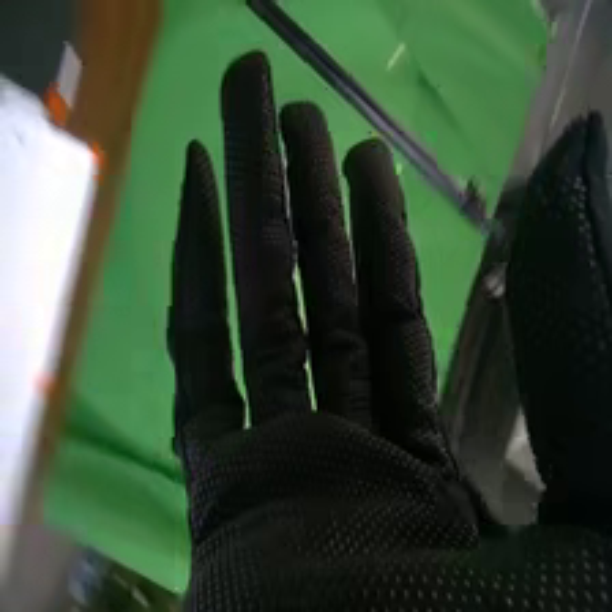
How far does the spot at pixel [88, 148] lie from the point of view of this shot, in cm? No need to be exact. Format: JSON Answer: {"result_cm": 32}
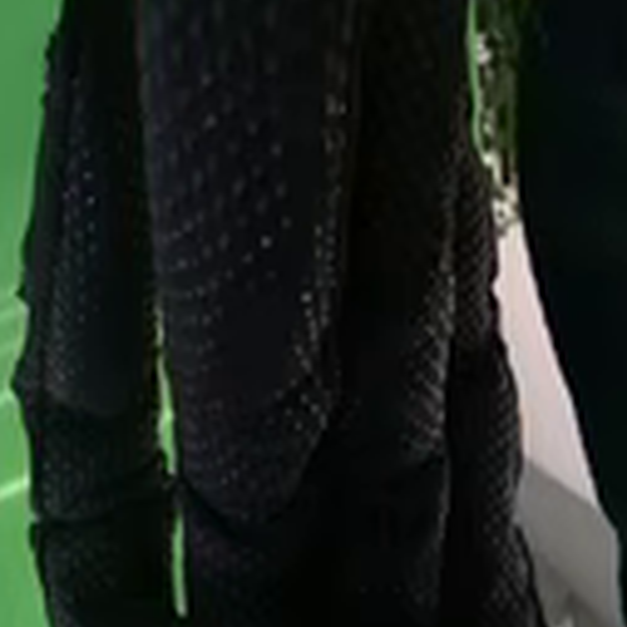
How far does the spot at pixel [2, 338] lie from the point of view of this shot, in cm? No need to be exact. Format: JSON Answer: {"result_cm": 112}
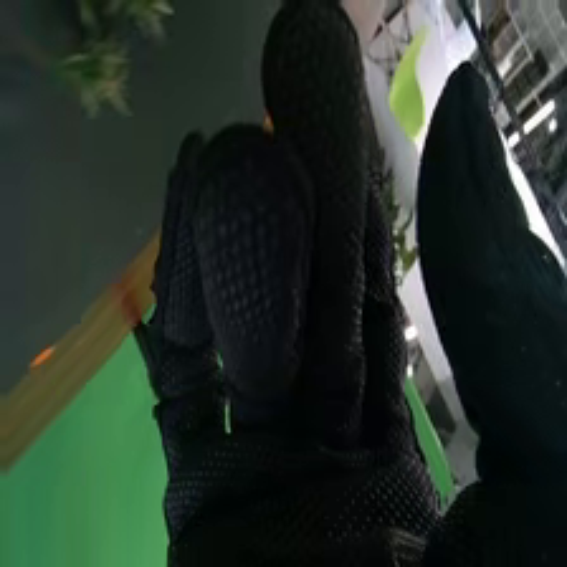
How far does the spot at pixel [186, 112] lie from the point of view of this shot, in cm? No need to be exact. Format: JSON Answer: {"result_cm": 25}
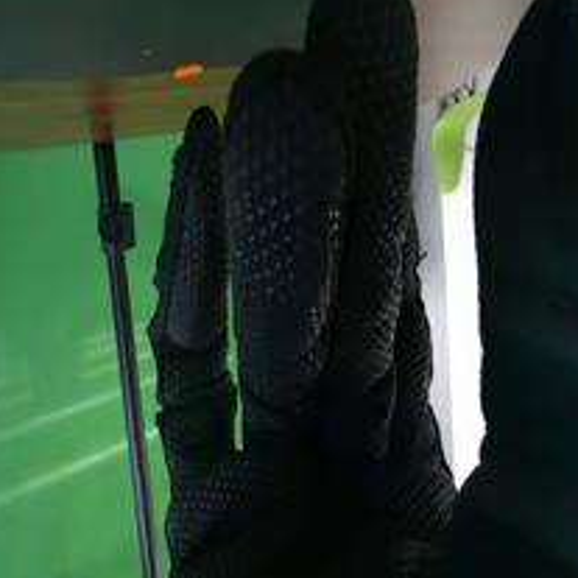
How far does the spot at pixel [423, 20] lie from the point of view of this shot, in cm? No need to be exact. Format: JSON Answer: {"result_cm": 26}
